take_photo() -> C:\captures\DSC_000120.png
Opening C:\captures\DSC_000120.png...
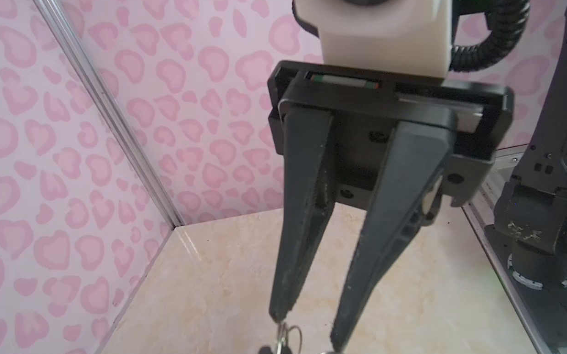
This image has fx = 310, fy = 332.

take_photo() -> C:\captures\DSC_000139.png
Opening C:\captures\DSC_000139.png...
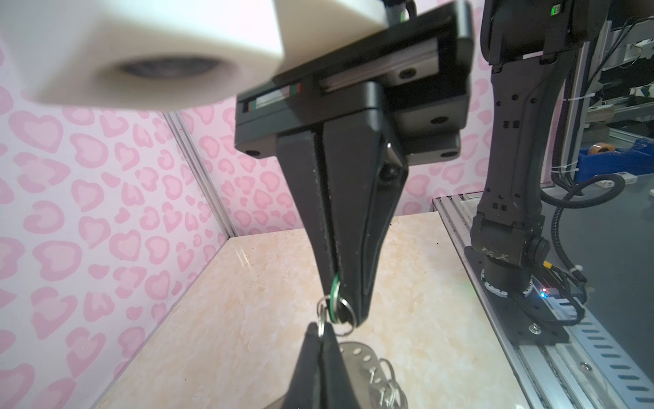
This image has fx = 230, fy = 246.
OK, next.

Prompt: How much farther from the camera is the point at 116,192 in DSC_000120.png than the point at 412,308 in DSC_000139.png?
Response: 31.6 centimeters

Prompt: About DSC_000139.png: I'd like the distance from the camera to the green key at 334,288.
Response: 9.6 centimeters

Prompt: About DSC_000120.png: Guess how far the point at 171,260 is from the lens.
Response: 75.1 centimeters

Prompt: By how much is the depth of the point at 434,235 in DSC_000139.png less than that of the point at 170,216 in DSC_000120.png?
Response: 31.7 centimeters

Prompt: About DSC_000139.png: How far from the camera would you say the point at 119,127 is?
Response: 57.9 centimeters

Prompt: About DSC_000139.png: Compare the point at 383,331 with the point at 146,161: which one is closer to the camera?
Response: The point at 383,331

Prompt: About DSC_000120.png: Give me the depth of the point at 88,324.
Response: 60.4 centimeters

